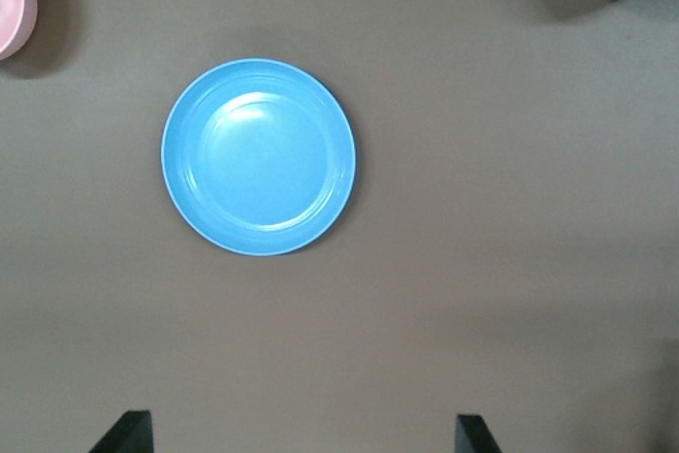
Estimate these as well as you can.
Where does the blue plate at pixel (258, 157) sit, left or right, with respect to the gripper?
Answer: left
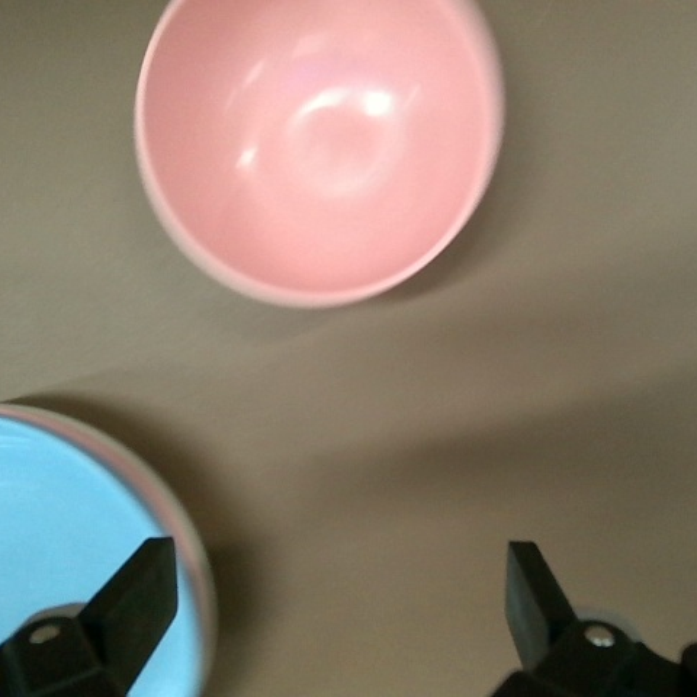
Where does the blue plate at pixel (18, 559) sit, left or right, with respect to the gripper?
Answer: left
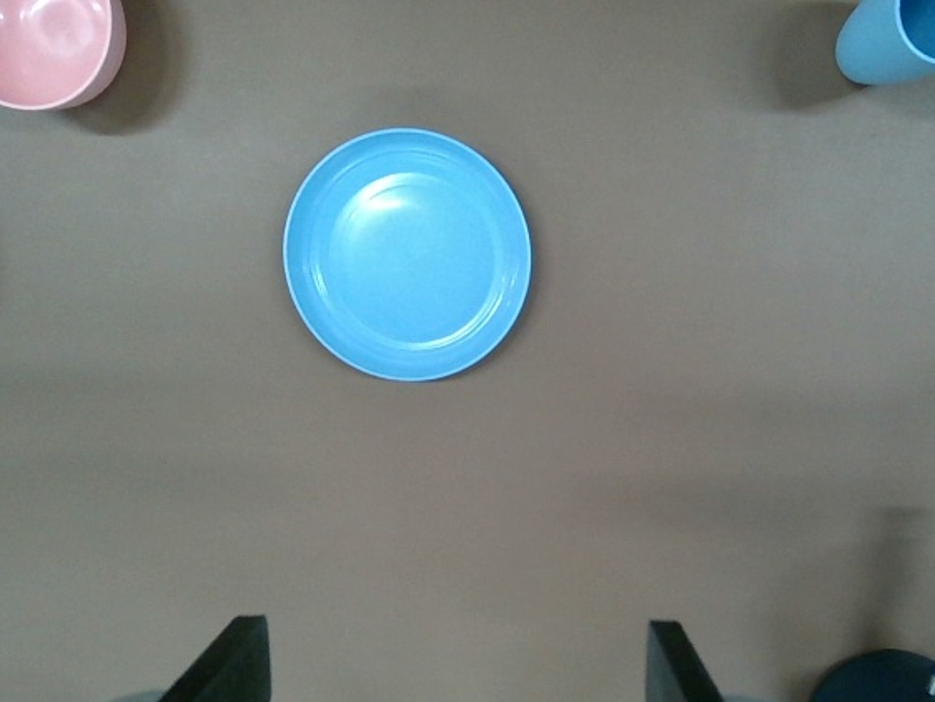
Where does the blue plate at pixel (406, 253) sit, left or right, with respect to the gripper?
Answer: left
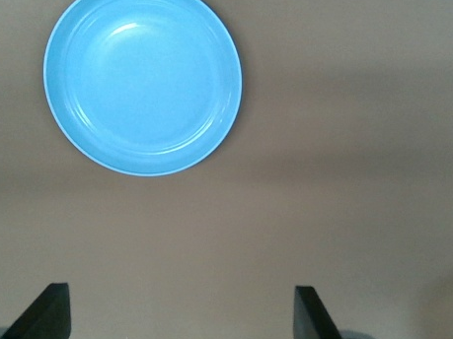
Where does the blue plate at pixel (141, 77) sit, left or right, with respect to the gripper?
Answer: left
